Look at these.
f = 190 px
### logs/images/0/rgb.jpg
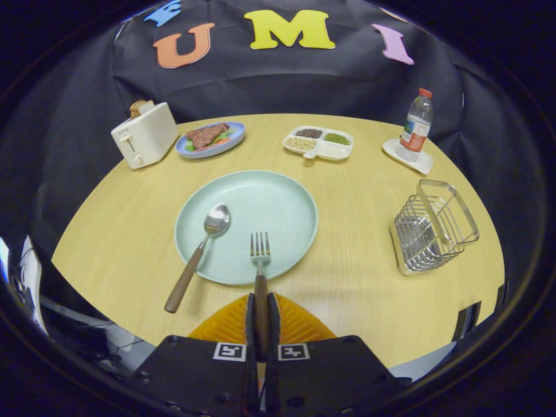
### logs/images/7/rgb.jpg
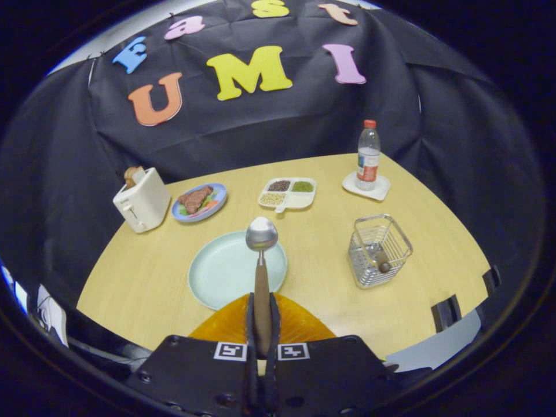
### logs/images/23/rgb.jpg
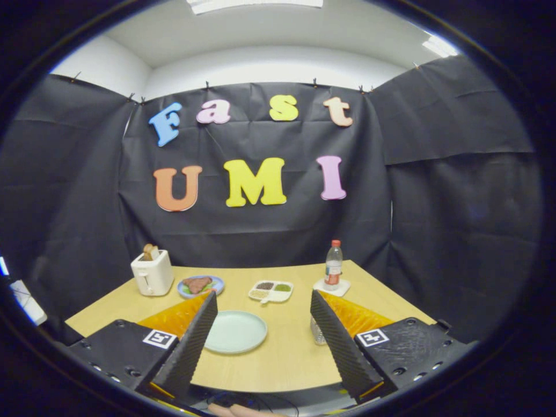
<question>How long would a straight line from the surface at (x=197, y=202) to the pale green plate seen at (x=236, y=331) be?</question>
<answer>approximately 86 cm</answer>
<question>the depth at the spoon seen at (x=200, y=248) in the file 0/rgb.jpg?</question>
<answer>approximately 22 cm</answer>
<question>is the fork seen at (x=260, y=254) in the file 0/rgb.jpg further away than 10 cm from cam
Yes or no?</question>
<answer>yes</answer>
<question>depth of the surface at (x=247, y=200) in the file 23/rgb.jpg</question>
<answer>approximately 111 cm</answer>
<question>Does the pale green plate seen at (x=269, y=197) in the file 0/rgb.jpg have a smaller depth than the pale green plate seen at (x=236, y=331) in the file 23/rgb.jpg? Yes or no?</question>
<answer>yes</answer>
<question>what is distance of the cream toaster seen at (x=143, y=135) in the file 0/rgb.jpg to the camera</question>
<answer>approximately 34 cm</answer>
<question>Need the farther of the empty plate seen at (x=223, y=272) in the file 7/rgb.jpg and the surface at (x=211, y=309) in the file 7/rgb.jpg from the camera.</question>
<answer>the empty plate seen at (x=223, y=272) in the file 7/rgb.jpg</answer>
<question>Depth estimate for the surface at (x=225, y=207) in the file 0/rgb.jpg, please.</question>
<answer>approximately 29 cm</answer>
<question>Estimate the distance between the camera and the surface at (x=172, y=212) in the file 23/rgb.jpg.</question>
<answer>approximately 101 cm</answer>
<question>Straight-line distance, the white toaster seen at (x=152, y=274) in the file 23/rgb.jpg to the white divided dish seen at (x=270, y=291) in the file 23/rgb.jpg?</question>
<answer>approximately 46 cm</answer>
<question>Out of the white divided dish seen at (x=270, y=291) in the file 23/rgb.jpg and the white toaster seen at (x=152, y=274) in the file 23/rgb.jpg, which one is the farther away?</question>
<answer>the white divided dish</answer>
